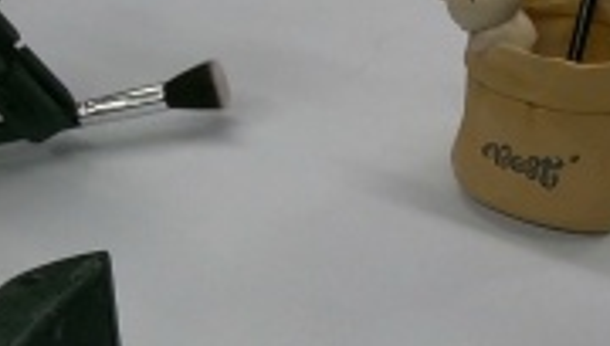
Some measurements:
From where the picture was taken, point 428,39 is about 44.0 centimetres away.
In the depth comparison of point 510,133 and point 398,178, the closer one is point 510,133.
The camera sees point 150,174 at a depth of 36.8 centimetres.
